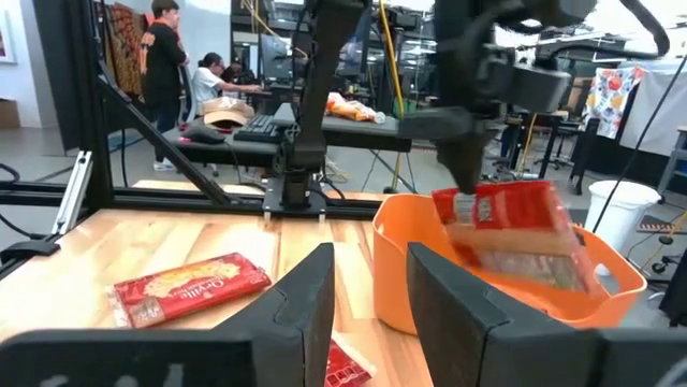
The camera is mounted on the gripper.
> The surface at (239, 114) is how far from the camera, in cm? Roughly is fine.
The camera is 126 centimetres from the surface at (239, 114).
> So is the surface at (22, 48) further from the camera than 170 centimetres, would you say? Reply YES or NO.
YES
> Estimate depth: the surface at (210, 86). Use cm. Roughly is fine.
I'd say 324 centimetres.
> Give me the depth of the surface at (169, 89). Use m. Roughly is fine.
3.04 metres or so.
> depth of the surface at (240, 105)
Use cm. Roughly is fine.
It's 131 centimetres away.
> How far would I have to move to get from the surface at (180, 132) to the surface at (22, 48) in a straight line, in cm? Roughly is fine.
Somewhere around 366 centimetres.
